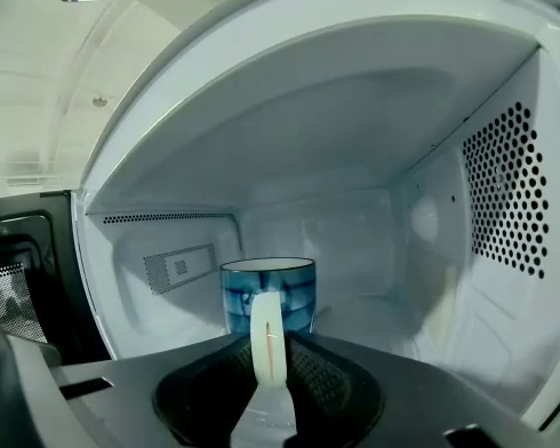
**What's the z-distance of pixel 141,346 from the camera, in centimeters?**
About 13.6 centimeters from the camera.

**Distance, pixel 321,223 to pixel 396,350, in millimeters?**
Straight line: 206 millimeters.

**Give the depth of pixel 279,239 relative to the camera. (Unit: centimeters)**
Close to 32.5 centimeters.

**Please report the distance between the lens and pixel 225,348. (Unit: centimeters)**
Somewhere near 7.3 centimeters.

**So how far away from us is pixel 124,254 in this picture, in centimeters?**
Roughly 14.9 centimeters from the viewpoint.

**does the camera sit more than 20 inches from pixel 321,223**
nope

